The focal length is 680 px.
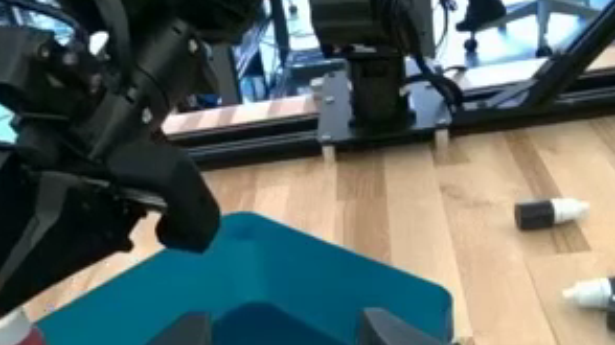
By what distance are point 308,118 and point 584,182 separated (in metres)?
0.286

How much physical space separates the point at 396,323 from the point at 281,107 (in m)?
0.726

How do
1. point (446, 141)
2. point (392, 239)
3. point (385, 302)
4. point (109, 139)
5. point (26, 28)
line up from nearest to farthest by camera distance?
point (26, 28) → point (109, 139) → point (385, 302) → point (392, 239) → point (446, 141)

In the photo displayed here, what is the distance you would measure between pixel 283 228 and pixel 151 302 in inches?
3.81

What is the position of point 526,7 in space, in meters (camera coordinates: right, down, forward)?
(0.722, -0.548, 2.418)

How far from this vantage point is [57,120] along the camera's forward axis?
344 mm

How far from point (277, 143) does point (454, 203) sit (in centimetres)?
20.8

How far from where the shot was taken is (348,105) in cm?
72.9

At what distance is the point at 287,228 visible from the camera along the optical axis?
0.420 m

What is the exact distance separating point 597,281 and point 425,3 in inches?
12.59

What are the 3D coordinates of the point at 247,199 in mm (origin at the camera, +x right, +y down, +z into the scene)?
(-56, 26, 625)

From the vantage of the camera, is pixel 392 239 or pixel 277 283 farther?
pixel 392 239

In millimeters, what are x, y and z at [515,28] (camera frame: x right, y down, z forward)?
(726, -505, 2546)

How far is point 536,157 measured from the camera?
60.5cm

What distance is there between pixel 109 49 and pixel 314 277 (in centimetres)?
18.0

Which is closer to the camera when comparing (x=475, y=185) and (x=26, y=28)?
(x=26, y=28)

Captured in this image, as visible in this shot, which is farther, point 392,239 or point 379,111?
point 379,111

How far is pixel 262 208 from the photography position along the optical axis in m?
0.607

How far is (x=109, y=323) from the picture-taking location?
1.327 feet

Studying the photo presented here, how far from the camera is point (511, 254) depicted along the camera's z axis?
0.484 meters

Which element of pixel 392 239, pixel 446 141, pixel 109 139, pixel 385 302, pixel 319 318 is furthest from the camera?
pixel 446 141

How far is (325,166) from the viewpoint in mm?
661

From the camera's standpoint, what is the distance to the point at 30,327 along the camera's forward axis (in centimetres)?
33.9
